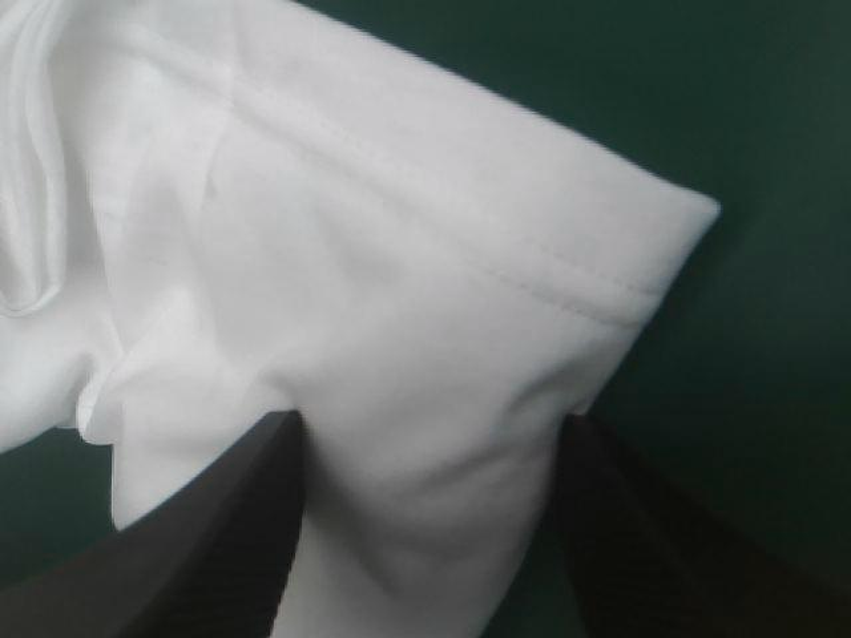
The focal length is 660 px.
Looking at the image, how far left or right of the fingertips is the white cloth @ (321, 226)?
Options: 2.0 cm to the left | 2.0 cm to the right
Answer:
2.0 cm to the left
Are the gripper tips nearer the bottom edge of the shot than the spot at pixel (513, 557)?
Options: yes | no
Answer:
no
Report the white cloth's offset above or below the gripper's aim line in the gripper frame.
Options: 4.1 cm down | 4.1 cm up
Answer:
4.1 cm up
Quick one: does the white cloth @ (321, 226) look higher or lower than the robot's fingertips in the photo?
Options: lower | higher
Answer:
higher
